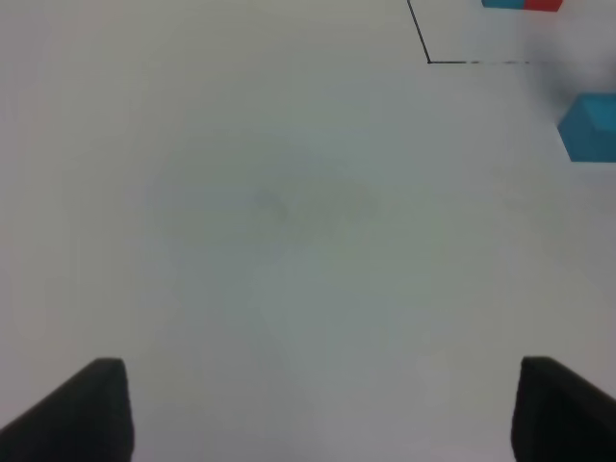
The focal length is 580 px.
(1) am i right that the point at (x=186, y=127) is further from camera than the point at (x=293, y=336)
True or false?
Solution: true
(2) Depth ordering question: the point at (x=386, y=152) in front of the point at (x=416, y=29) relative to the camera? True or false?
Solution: true
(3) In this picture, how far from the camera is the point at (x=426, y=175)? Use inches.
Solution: Relative to the camera, the point at (x=426, y=175) sits at a depth of 17.6 inches.
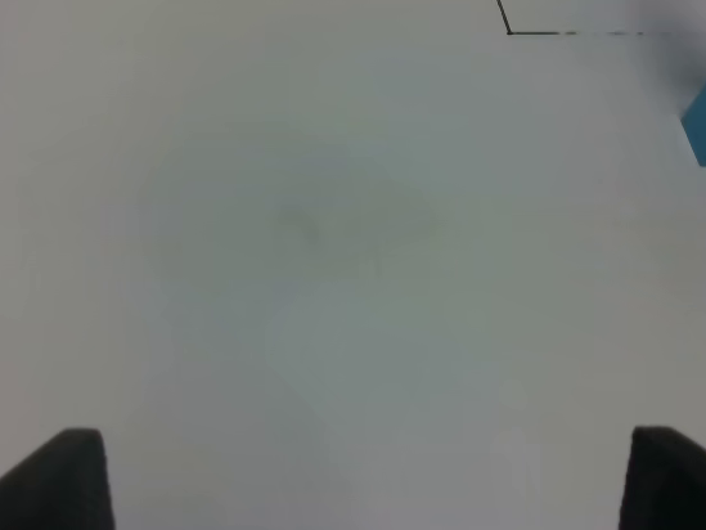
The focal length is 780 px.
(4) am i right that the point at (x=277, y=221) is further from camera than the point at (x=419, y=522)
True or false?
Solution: true
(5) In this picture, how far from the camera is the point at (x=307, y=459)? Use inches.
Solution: Relative to the camera, the point at (x=307, y=459) sits at a depth of 13.4 inches.
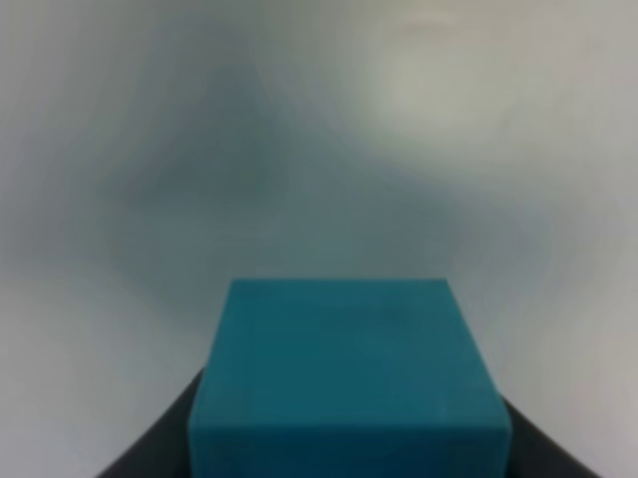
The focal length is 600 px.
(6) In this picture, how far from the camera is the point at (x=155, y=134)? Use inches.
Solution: Relative to the camera, the point at (x=155, y=134) sits at a depth of 6.2 inches.
